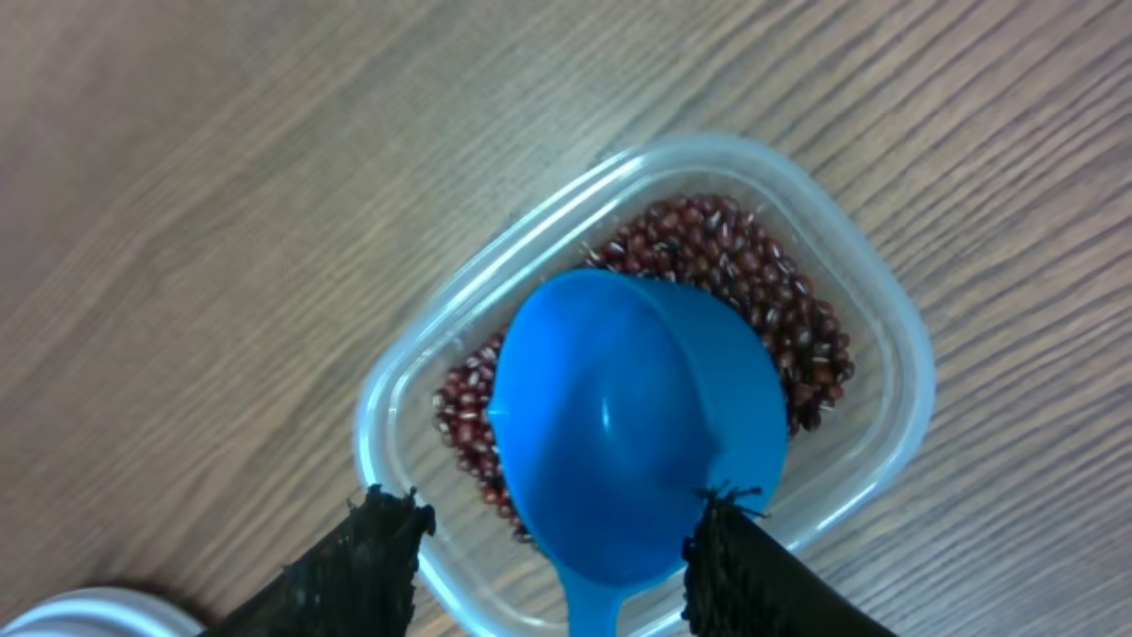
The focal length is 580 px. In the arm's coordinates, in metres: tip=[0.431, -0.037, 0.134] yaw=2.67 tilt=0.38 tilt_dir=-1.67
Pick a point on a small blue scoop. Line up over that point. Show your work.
Small blue scoop: pixel (639, 407)
Where the gripper would land: (604, 399)
Error right in the picture: about 0.012 m
Error up in the picture: about -0.001 m
Picture right, in the arm's axes = (cos(yaw), sin(yaw)) = (cos(2.67), sin(2.67)) = (-0.891, 0.454)
Picture up, in the arm's axes = (-sin(yaw), cos(yaw)) = (-0.454, -0.891)
Move = error right * picture right + error up * picture up = 0.012 * (-0.891, 0.454) + (-0.001) * (-0.454, -0.891) = (-0.010, 0.006) m
New position = tip + move = (0.431, -0.037) + (-0.010, 0.006) = (0.421, -0.031) m
Distance to move = sqrt((-0.010)^2 + 0.006^2) = 0.012 m
Already lined up (within 0.02 m)? 0.012 < 0.02, so yes
